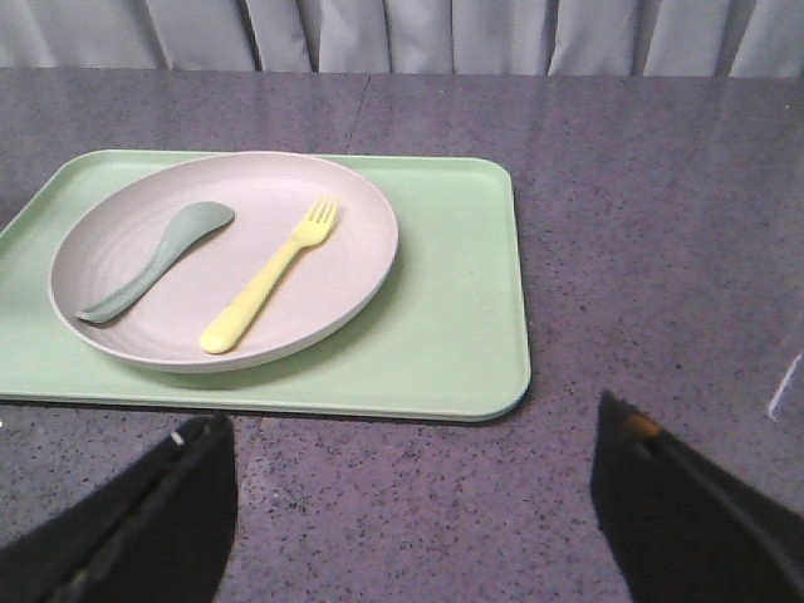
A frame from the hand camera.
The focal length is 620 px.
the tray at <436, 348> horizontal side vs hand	right
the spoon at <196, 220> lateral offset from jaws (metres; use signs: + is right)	-0.15
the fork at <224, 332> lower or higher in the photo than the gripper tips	higher
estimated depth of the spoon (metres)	0.45
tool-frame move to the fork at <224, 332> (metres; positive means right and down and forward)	-0.11, 0.09, 0.25
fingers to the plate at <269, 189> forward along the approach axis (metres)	0.39
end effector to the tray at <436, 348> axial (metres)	0.24
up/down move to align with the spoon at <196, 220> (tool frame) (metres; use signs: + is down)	0.04
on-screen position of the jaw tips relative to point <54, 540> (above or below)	above
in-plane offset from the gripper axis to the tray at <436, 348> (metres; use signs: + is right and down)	0.02, 0.10
